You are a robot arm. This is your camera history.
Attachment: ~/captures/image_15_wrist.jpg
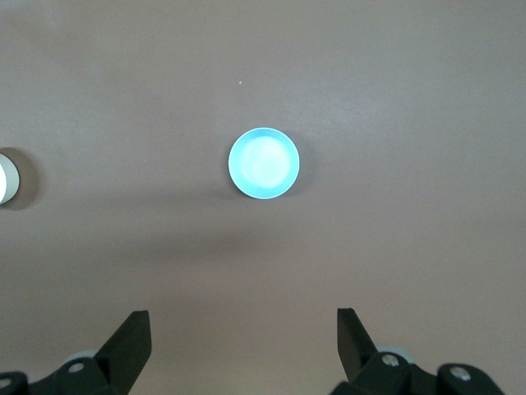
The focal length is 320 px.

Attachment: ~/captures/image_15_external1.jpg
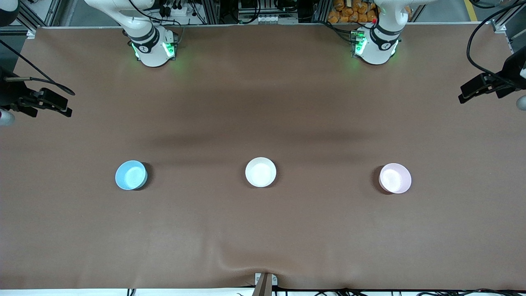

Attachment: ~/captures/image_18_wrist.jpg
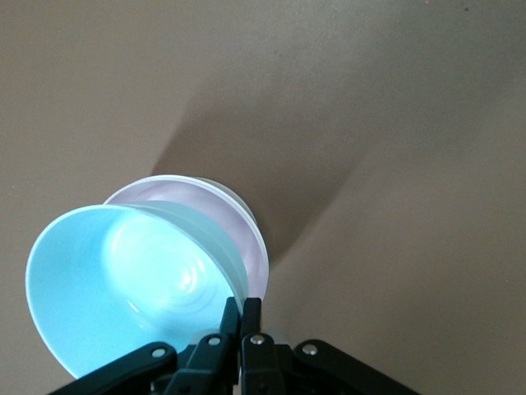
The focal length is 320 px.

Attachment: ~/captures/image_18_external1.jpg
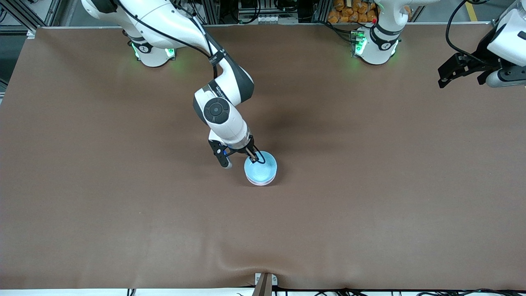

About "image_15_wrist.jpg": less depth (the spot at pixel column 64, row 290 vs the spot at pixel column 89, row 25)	spot at pixel column 89, row 25
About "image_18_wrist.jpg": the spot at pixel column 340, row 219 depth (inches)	9.1
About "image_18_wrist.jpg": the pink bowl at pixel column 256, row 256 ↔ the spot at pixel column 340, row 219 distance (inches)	2.6
